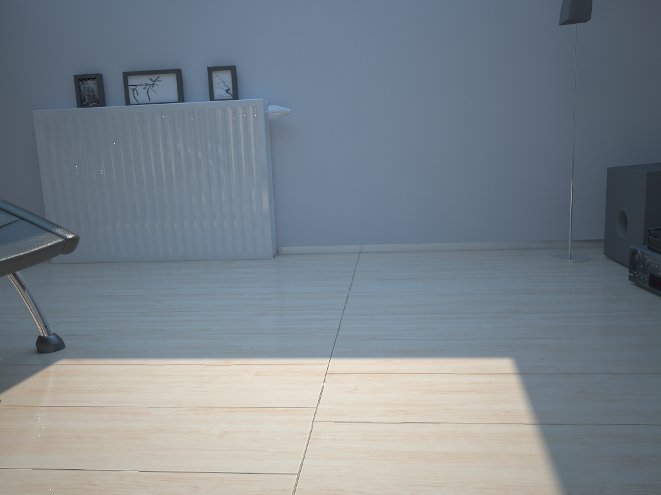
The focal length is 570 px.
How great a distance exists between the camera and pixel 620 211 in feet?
8.01

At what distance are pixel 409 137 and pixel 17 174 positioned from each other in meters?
2.12

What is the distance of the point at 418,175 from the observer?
2900 millimetres

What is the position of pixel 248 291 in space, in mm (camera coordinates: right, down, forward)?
(-322, 175, 2259)

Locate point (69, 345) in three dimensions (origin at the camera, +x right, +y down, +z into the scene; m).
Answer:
(-0.77, 0.29, 1.69)

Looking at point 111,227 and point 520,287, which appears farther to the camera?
point 111,227

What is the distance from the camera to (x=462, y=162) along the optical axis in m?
2.87

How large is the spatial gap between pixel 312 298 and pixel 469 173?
47.6 inches

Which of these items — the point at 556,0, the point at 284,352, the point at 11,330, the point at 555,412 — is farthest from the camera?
the point at 556,0

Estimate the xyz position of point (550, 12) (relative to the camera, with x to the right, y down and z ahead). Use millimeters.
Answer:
(1040, -1113, 2708)

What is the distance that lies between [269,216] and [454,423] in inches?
75.3

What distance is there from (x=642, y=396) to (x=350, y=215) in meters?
1.91

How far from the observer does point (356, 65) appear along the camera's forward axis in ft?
9.31

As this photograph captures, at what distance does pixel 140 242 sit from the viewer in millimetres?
2979

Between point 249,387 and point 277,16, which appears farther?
point 277,16

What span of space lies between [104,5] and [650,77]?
271 centimetres

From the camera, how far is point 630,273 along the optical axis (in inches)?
83.6

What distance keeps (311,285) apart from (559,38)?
1689 millimetres

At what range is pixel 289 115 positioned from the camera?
9.56ft

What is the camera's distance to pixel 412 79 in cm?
282

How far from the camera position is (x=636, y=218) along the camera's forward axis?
228 cm

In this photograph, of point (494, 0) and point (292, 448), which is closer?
point (292, 448)

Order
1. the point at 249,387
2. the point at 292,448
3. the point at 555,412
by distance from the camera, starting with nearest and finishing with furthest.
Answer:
the point at 292,448 → the point at 555,412 → the point at 249,387
